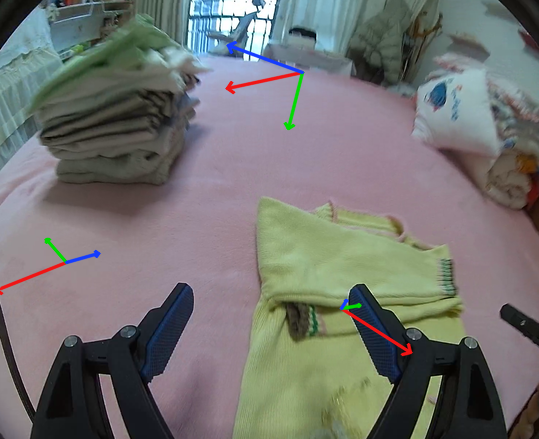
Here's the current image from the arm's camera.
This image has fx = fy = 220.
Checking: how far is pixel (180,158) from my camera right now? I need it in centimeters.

34.8

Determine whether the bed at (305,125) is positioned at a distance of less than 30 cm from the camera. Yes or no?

no

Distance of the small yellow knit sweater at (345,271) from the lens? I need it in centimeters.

23.6

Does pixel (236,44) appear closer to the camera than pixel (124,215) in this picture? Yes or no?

no

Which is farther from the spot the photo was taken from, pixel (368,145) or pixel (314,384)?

pixel (368,145)

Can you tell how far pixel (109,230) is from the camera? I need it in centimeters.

23.0

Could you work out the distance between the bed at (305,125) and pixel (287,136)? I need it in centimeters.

9.4

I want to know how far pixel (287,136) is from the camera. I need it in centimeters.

45.0

